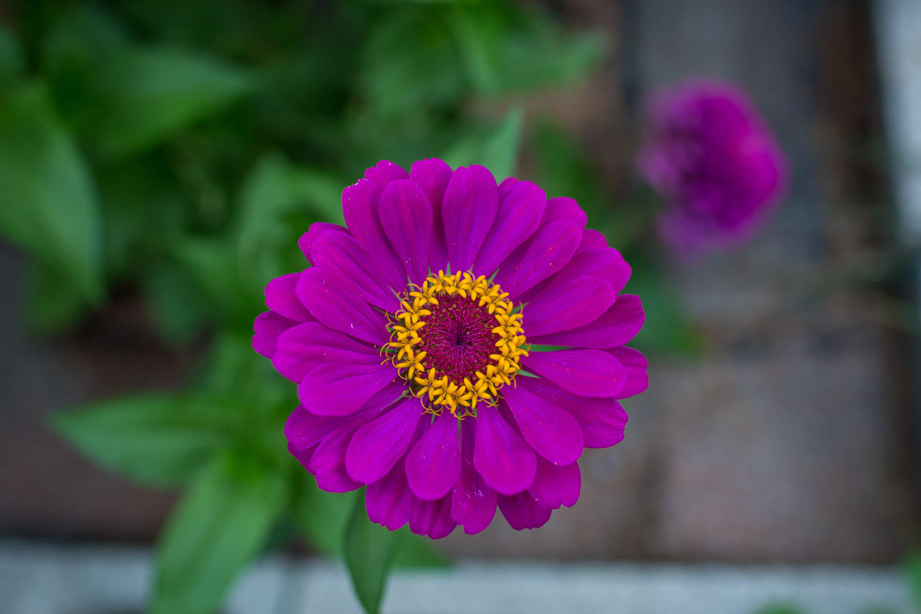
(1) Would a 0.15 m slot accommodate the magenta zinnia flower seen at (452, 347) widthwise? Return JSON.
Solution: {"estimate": true}
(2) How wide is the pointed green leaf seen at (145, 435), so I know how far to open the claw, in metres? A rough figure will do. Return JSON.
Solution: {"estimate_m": 0.02}
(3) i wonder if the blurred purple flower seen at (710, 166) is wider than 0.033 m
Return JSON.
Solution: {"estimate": true}
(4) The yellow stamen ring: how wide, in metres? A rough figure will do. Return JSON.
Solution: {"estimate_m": 0.03}
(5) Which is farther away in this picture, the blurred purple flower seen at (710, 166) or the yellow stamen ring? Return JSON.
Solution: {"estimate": "blurred purple flower"}
